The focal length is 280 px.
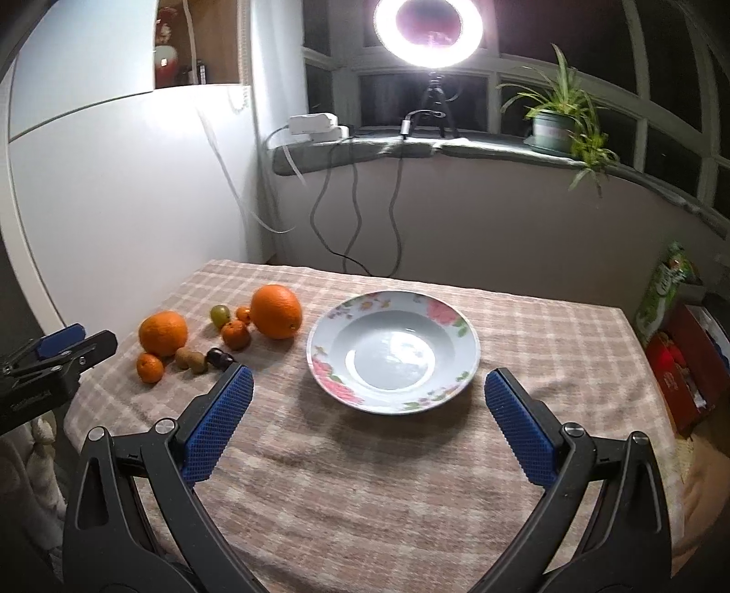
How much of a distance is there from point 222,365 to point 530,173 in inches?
26.93

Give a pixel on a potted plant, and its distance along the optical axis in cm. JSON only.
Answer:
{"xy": [555, 123], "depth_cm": 47.0}

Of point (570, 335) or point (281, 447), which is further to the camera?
point (570, 335)

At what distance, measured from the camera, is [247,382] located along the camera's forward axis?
10.1 centimetres

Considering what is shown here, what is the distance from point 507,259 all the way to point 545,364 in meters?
0.428

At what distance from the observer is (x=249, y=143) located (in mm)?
632

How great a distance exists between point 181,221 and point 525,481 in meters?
0.679

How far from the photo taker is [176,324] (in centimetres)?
30.4

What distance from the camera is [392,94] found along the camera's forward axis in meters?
1.164

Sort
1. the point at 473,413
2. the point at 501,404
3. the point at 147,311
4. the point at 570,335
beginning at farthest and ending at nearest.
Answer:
the point at 147,311 > the point at 570,335 > the point at 473,413 > the point at 501,404

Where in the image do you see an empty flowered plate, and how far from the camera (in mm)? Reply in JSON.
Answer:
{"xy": [393, 351], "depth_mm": 312}

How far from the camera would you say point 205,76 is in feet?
1.746

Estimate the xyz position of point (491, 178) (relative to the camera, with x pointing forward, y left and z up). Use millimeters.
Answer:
(557, -280, 249)

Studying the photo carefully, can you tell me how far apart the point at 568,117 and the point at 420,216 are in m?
0.461

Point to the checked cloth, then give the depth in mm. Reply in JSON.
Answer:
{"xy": [365, 479], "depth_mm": 194}

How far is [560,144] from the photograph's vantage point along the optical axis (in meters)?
0.489

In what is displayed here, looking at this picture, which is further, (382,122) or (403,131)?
(382,122)

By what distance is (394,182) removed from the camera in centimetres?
62.0

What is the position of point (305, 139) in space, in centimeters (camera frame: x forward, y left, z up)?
(69.1, 16.9, 41.2)

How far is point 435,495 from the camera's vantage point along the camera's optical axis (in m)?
0.176
